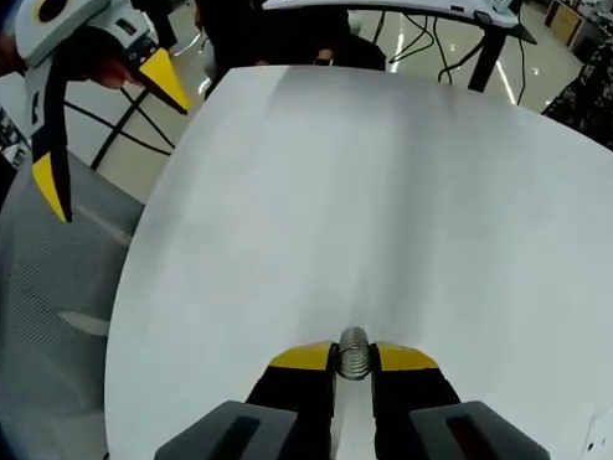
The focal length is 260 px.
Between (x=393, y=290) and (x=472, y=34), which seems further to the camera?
(x=472, y=34)

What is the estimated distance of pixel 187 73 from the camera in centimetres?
176.8

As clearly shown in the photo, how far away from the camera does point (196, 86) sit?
165.2 centimetres

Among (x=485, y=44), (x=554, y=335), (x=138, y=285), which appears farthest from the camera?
(x=485, y=44)

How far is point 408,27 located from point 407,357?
8.278 feet

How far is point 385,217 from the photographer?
0.229m

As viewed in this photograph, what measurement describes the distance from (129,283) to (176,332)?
0.286 feet

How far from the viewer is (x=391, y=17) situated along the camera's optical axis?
1.755m

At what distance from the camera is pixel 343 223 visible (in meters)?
0.233

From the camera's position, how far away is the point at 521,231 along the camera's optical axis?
202mm

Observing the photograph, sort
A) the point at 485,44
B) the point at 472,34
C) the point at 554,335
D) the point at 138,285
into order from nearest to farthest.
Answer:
the point at 554,335 → the point at 138,285 → the point at 485,44 → the point at 472,34

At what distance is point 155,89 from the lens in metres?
0.125

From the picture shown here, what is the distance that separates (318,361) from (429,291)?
5.76 inches

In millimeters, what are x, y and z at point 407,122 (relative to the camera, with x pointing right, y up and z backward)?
(114, 127, -272)

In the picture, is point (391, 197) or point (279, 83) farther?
point (279, 83)

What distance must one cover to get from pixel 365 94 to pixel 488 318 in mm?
291

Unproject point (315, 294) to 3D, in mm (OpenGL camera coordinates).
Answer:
(7, -53, -212)

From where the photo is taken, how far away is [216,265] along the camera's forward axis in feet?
0.766

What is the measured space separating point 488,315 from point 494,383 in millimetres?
65

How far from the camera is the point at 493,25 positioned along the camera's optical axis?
14.1 centimetres

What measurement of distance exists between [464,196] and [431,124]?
102mm

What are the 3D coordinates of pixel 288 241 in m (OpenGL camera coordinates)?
(-0.016, -0.010, -0.233)

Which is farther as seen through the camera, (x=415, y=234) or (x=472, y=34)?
(x=472, y=34)
